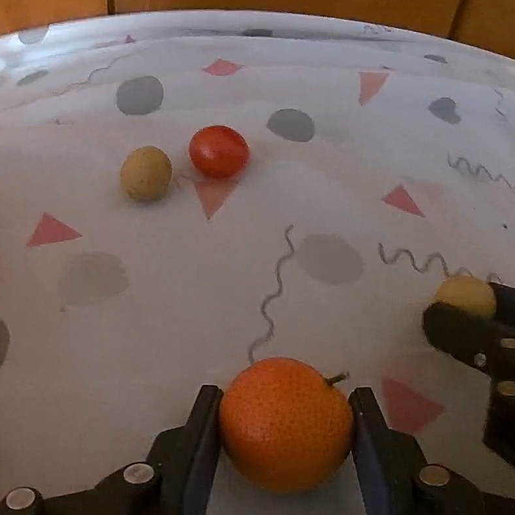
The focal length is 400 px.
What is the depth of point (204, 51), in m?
0.292
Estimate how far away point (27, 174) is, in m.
0.181
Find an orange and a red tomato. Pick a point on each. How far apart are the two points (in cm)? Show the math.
Orange: at (286, 428), depth ≈ 9.1 cm
Red tomato: at (219, 151), depth ≈ 18.9 cm
Gap in the image plane ≈ 10.6 cm
Depth gap = 18.9 - 9.1 = 9.8 cm
Straight-line distance = sqrt(gap in the image plane^2 + depth gap^2) = sqrt(10.6^2 + 9.8^2) = 14.4 cm
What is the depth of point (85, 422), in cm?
11.5
